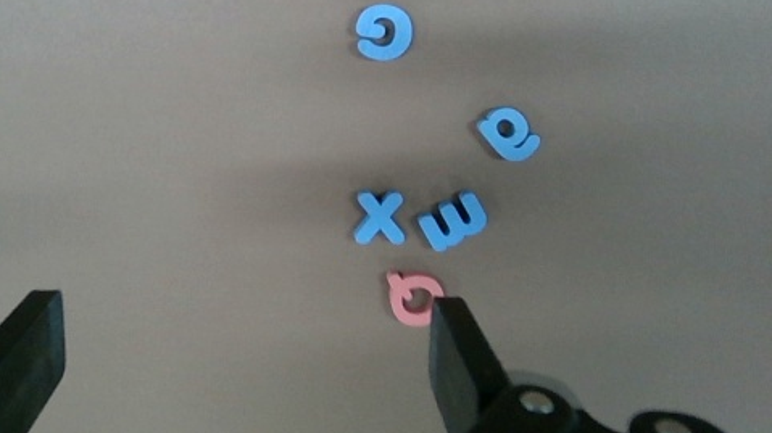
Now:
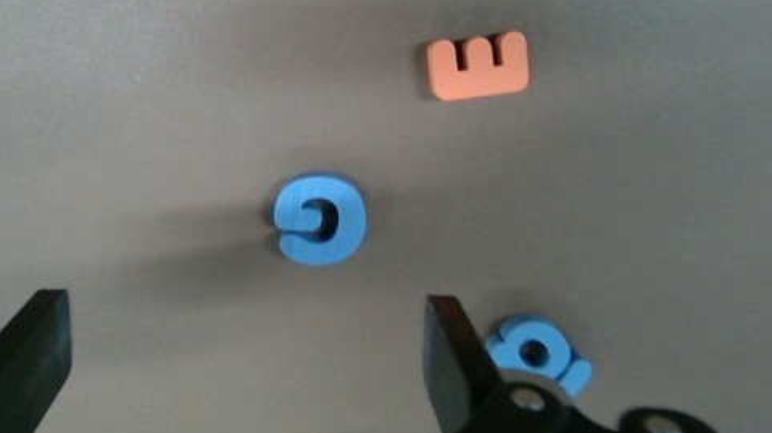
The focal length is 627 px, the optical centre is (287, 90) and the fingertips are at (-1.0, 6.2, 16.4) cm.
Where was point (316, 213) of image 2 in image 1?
[383, 27]
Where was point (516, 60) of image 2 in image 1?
out of view
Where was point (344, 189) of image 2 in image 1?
[401, 14]
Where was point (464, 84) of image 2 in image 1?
out of view
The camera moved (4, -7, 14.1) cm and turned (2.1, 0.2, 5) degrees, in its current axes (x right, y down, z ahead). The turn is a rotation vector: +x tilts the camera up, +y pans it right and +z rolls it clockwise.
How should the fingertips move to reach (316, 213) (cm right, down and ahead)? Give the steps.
Match in image 1: (383, 27)
Lens distortion: small
Corrected for the turn = (383, 27) rotated by (-2.1, -0.2, -5) degrees = (376, 42)
Parallax in y = 42 - 213 = -171 px
Pixels from centre = 42 - 90 = -48 px
Depth = (focal length * move down - pixels from centre * move ahead) / parallax = (627 * (-7) - (-48) * 14.1) / (-171) = (-4389 - (-676.8)) / (-171) = -3712.2 / (-171) = 21.7 cm
Right of the camera = (x - centre x) * depth / focal length = (316 - 287) * 21.7 / 627 = 1.0 cm
Down from the camera = (y - centre y) * depth / focal length = (213 - 90) * 21.7 / 627 = 4.3 cm
Offset = (right, down, depth) - fingertips = (1.0, 4.3, 21.7) - (-1.0, 6.2, 16.4) = (2.0, -1.9, 5.3) cm
Is that point where the fingertips would close? no
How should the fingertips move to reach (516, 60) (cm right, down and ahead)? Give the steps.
Match in image 1: out of view, so can't triangulate
Depth by eye ~ 20.8 cm
Right of the camera = (x - centre x) * depth / focal length = (516 - 287) * 20.8 / 627 = 7.6 cm
Down from the camera = (y - centre y) * depth / focal length = (60 - 90) * 20.8 / 627 = -1.0 cm
Offset = (right, down, depth) - fingertips = (7.6, -1.0, 20.8) - (-1.0, 6.2, 16.4) = (8.6, -7.2, 4.4) cm
Is that point where the fingertips would close? no
